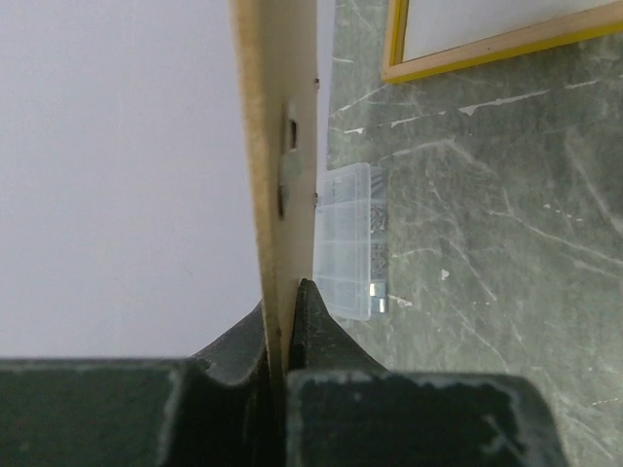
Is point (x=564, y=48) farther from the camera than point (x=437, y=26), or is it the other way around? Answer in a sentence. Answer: Point (x=437, y=26) is further.
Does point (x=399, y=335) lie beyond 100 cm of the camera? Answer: no
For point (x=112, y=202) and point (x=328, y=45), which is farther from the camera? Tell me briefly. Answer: Probably point (x=328, y=45).
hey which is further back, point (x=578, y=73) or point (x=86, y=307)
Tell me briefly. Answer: Point (x=86, y=307), by depth.
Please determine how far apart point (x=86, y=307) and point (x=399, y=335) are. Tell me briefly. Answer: 40.6 cm or so.
